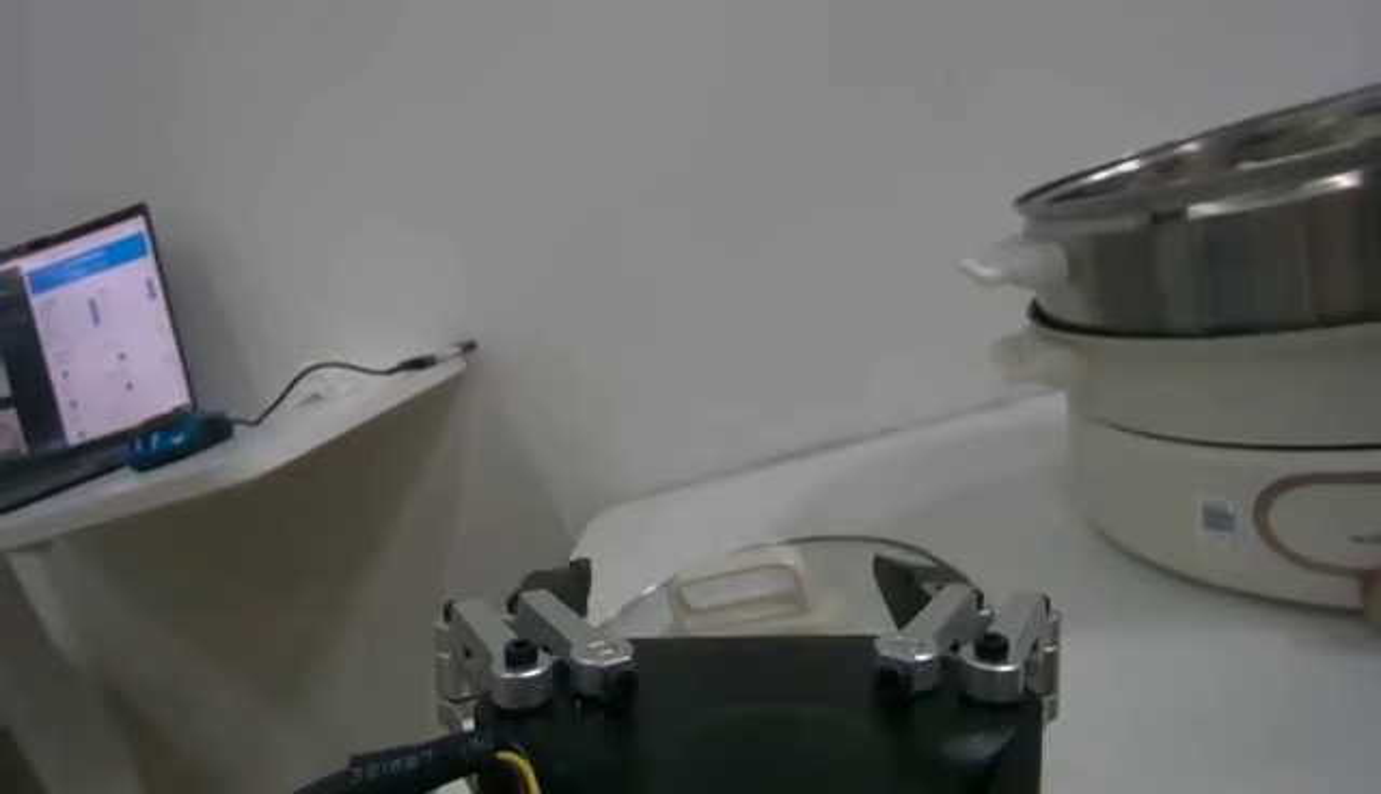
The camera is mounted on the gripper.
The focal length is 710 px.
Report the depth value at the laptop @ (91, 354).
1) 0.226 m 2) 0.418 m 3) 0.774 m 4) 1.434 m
3)
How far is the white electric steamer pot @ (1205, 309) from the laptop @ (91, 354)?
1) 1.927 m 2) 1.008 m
2)
